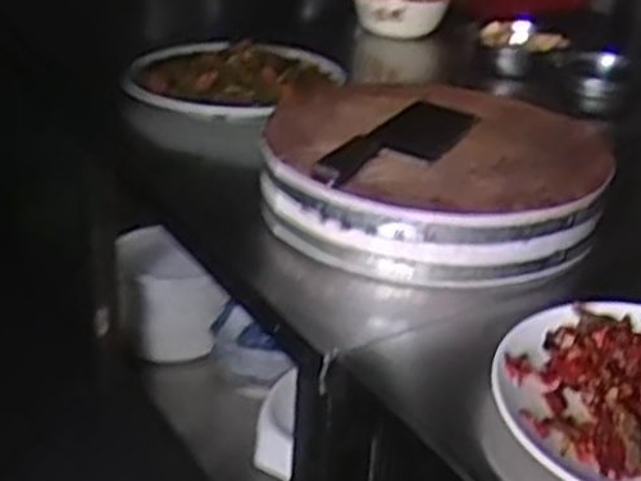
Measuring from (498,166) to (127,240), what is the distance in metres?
0.924

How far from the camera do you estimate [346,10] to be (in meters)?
2.049

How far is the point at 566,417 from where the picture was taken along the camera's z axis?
0.795 meters

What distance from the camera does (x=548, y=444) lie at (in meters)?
0.752

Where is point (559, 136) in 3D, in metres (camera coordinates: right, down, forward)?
(0.308, -0.134, 1.178)

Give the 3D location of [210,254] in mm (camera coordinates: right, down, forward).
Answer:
(-131, 17, 1105)

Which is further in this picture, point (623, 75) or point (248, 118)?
point (623, 75)

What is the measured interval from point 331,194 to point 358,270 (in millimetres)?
91

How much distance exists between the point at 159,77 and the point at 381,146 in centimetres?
49.7

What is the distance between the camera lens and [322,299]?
1.060m

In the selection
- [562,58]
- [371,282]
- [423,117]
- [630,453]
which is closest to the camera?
[630,453]

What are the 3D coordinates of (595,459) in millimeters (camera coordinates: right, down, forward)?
(229, 182, 744)

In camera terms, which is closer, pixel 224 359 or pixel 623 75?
pixel 623 75

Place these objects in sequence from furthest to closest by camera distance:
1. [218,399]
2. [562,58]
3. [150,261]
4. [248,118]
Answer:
[218,399], [150,261], [562,58], [248,118]

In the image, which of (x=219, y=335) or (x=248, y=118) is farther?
(x=219, y=335)

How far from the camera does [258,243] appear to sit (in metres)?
1.099

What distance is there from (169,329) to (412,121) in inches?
35.29

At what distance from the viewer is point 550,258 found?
3.381ft

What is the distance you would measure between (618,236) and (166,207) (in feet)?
1.986

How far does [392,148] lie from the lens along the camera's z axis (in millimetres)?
1097

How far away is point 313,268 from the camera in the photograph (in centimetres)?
106.5

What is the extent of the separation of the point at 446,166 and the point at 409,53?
0.761m

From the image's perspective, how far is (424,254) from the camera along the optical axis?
0.994 meters
